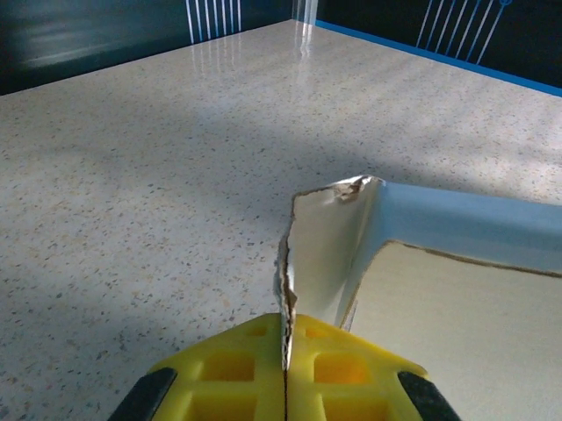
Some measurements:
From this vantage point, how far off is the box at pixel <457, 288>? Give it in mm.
84 mm
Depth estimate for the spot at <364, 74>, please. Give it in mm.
489 mm
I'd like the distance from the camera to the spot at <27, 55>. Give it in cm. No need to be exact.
42 cm
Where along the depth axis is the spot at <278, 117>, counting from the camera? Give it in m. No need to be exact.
0.38 m
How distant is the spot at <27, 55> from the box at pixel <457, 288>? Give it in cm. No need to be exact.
53 cm
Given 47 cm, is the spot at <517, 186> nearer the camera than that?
yes
